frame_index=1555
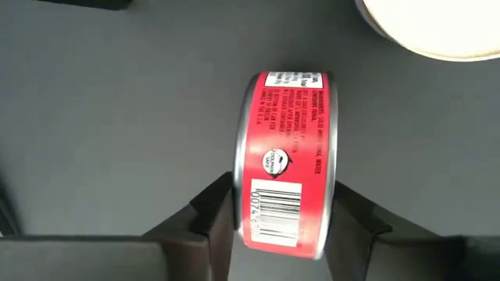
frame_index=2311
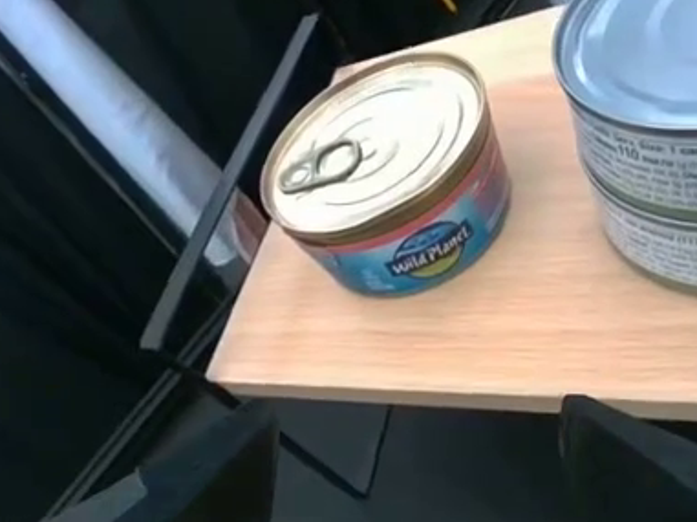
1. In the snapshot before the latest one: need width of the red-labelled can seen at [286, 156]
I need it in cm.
Maybe 3.3 cm.
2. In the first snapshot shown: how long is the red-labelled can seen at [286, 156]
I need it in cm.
I'd guess 6.8 cm.
